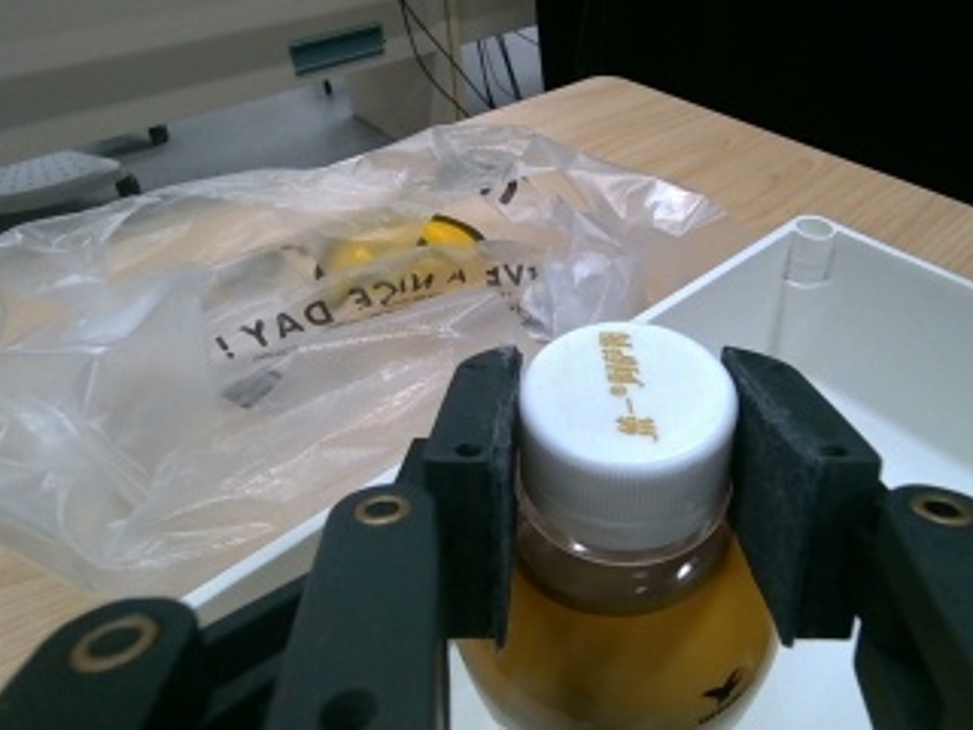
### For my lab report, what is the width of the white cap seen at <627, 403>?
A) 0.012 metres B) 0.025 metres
B

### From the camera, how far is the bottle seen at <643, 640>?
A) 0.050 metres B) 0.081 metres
B

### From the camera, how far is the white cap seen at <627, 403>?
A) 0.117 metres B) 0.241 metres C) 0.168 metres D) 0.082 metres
D

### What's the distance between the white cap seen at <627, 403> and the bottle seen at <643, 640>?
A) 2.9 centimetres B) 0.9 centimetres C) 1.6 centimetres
A

